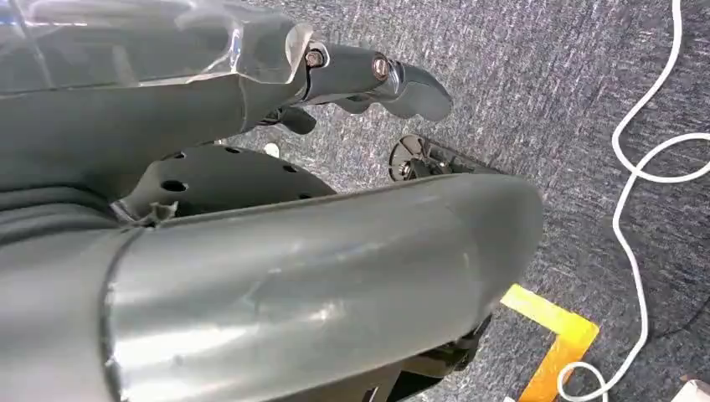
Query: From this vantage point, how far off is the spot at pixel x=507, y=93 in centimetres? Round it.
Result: 59 cm
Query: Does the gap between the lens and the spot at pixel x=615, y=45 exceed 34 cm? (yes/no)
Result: yes
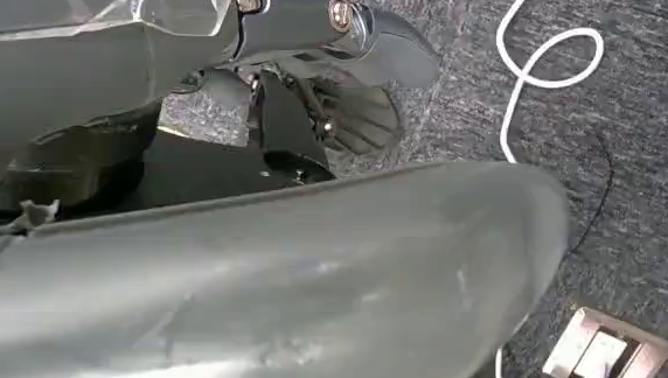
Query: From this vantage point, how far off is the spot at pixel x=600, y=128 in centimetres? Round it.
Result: 64 cm
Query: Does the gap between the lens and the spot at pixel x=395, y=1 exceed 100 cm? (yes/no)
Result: no
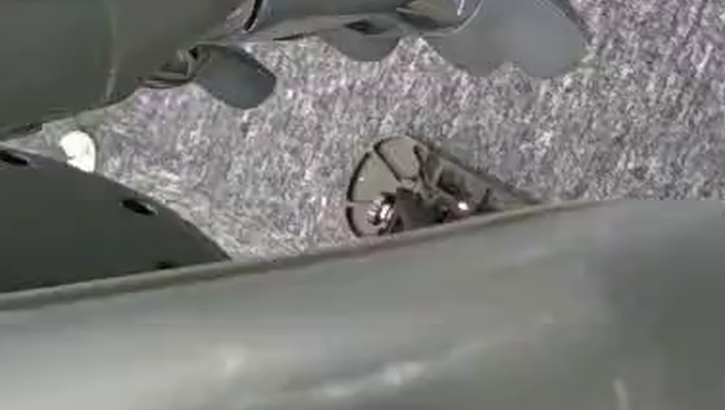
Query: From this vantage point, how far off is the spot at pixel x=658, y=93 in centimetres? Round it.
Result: 64 cm
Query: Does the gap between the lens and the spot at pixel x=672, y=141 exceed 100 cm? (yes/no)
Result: no
